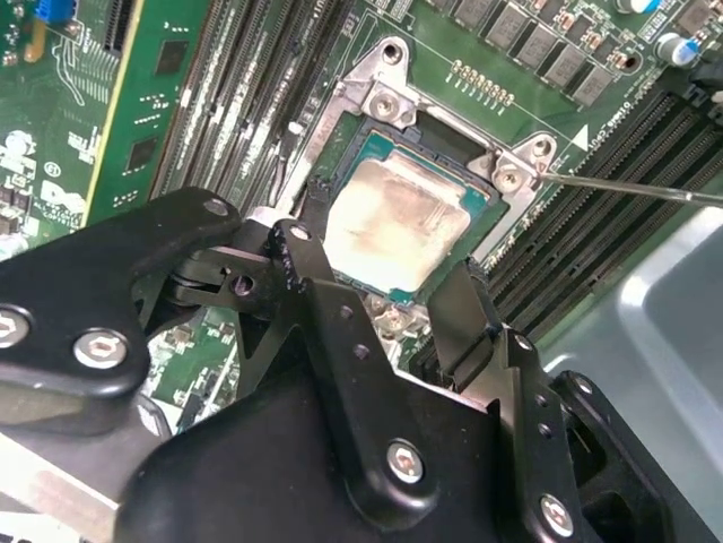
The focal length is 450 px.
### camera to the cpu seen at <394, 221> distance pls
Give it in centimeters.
15.0 centimeters or so.

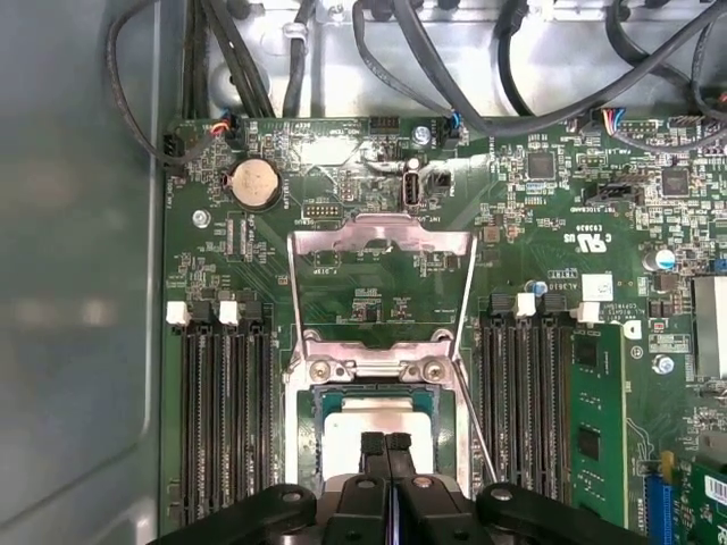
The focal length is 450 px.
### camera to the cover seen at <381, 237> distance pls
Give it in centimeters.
18.4 centimeters or so.

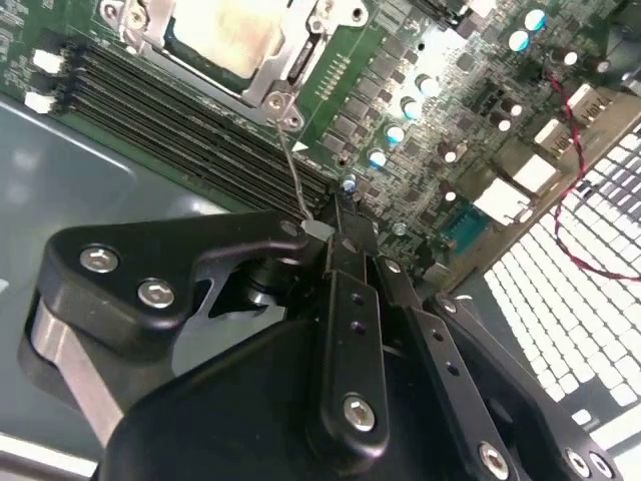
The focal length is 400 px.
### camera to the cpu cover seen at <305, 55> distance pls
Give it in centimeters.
17.8 centimeters or so.

